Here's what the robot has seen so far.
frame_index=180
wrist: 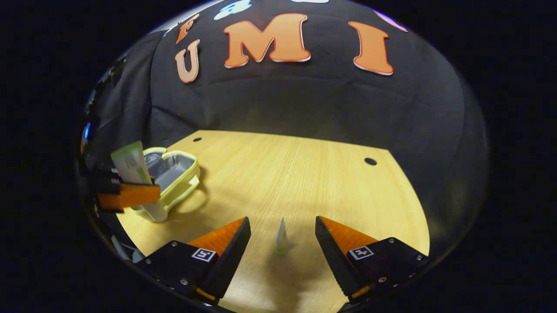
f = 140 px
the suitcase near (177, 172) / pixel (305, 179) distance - 46.8 centimeters
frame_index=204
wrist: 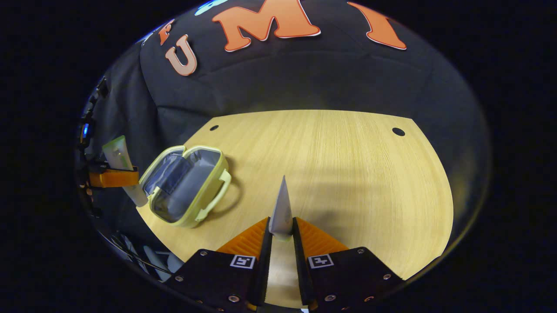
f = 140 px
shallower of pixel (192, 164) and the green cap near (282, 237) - the green cap near (282, 237)
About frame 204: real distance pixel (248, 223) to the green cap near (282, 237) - 21.2 centimeters
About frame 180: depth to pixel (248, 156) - 53.4 centimeters
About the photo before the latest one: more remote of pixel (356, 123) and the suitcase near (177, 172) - pixel (356, 123)
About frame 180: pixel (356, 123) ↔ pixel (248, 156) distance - 48.0 centimeters
